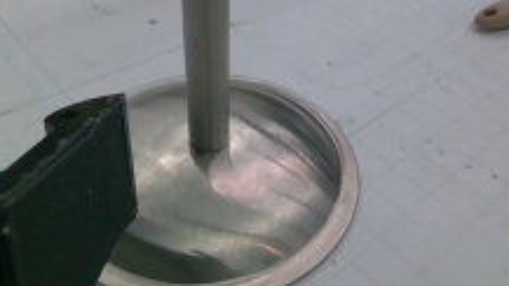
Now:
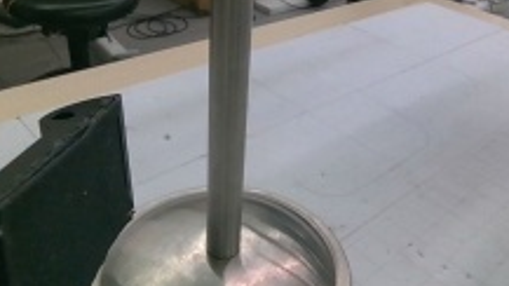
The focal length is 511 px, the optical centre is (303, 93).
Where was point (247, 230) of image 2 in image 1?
[238, 123]
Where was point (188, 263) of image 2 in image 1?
[170, 156]
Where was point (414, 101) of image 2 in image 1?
out of view
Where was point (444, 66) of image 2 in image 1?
out of view
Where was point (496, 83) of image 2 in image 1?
out of view
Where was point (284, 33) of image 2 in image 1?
out of view
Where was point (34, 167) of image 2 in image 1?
on the gripper
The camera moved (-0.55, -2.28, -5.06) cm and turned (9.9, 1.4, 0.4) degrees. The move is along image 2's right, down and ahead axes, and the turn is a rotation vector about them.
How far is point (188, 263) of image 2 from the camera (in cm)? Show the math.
Same point in image 1: (170, 156)
Lens distortion: small
Without the rotation = (170, 156) rotated by (-9.9, -1.4, -0.4) degrees = (152, 250)
Parallax in x = 152 - 188 = -36 px
Pixels from centre = 152 - 303 = -151 px
Depth = (focal length × move right - pixels from centre × move ahead) / parallax = (511 × (-0.55) - (-151) × (-5.06)) / (-36) = (-281.05 - 764.06) / (-36) = -1045.11 / (-36) = 29.0 cm
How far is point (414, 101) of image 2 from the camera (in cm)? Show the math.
Same point in image 1: out of view, so can't triangulate
Depth by eye ≈ 50.9 cm
